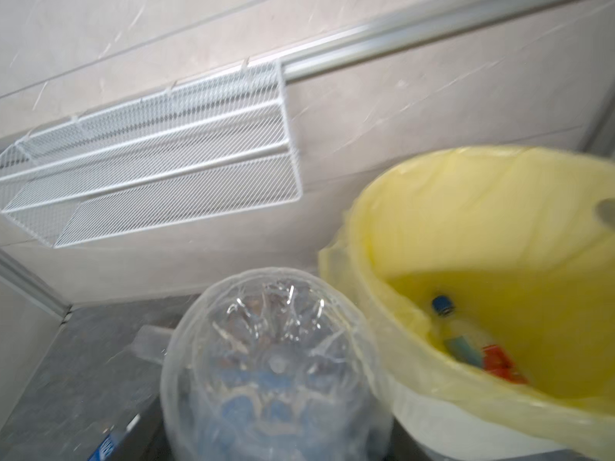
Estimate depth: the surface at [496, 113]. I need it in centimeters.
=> That's 42.3 cm.
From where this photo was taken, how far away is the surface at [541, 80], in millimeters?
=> Close to 401 mm.
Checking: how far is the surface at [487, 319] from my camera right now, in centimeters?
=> About 46.2 cm.
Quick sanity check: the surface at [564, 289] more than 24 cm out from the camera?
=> Yes
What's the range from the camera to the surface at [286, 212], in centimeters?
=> The camera is 51.3 cm from the surface at [286, 212].
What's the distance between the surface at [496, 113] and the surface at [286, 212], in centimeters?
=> My estimate is 35.0 cm.
